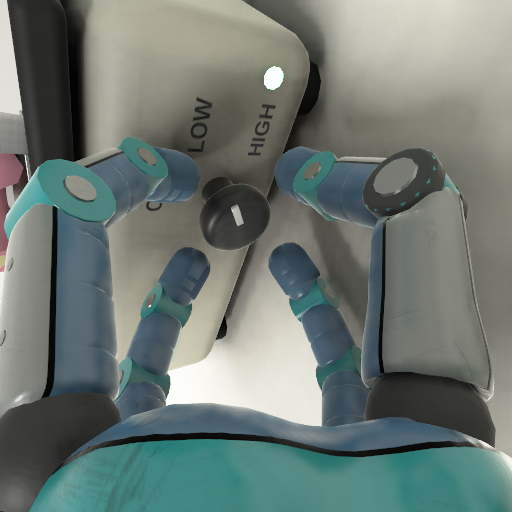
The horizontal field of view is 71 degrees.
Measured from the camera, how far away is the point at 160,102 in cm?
10.4

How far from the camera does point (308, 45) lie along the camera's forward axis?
0.463ft

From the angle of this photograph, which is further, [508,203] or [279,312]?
[279,312]

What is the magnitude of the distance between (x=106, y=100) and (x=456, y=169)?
0.099 m

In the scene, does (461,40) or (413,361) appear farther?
(461,40)

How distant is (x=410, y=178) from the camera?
6.4 cm

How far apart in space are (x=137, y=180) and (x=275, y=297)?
115 mm

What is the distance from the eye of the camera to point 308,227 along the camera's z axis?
0.154m

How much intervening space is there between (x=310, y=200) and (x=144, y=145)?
0.046 m

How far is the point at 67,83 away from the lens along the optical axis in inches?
3.78

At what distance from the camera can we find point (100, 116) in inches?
4.05

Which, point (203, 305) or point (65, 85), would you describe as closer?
point (65, 85)

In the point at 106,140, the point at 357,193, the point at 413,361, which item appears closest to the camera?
the point at 413,361

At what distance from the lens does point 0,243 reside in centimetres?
16.7

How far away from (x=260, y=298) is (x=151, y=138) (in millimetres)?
111

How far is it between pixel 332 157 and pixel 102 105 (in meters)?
0.066

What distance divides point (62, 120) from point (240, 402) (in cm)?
19.6

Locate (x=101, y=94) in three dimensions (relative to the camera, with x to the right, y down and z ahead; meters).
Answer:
(-0.043, -0.045, 0.099)

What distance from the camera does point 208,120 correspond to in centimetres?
11.5

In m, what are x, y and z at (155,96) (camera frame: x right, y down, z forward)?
(-0.029, -0.046, 0.102)

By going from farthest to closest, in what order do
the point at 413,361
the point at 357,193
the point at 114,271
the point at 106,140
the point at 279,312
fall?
the point at 279,312 > the point at 114,271 > the point at 106,140 > the point at 357,193 > the point at 413,361

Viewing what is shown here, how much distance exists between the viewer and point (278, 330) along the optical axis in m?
0.185

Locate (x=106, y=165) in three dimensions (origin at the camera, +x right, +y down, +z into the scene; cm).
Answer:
(-3.2, -2.0, 7.7)
